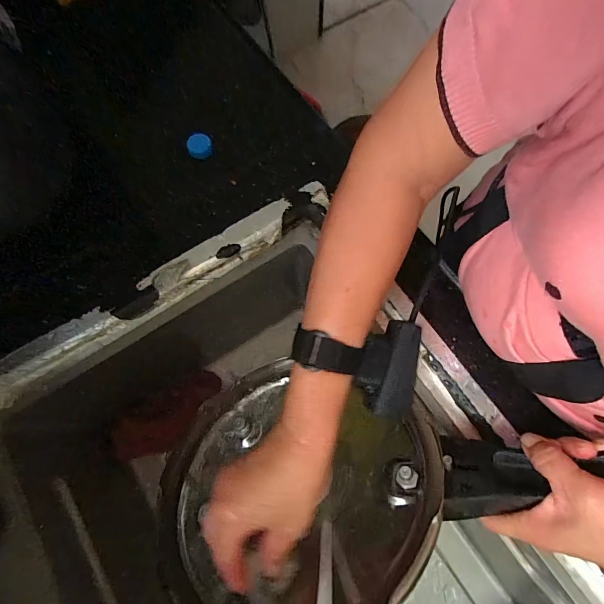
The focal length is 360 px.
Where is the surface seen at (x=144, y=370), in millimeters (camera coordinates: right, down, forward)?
(-234, 102, 529)

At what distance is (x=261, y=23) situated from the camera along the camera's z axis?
1.473 metres

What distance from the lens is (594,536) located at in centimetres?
22.4

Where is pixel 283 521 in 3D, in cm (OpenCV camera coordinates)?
(-1.3, 14.9, 24.2)

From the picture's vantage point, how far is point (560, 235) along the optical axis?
180mm

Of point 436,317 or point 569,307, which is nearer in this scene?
point 569,307

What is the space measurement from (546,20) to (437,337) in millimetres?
269

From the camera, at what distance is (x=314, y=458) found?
24.4 centimetres

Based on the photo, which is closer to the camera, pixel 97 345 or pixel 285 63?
pixel 97 345

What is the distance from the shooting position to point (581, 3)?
139 mm

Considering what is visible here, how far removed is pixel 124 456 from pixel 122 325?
0.227 metres

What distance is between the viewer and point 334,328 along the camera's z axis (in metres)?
0.249

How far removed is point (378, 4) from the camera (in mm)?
1667

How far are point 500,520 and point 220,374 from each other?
40.7 centimetres

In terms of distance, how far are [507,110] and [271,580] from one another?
340 millimetres

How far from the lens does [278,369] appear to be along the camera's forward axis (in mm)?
444

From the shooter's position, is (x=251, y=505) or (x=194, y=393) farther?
(x=194, y=393)

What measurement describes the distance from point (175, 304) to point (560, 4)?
0.369m

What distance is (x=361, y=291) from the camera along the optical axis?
0.822 ft

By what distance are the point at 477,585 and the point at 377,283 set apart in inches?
19.22

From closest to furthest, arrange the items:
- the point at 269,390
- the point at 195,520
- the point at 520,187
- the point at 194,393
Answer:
the point at 520,187 < the point at 195,520 < the point at 269,390 < the point at 194,393

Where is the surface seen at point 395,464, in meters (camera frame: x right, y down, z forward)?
(0.082, 0.144, 0.316)

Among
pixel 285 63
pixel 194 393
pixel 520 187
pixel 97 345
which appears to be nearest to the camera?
pixel 520 187
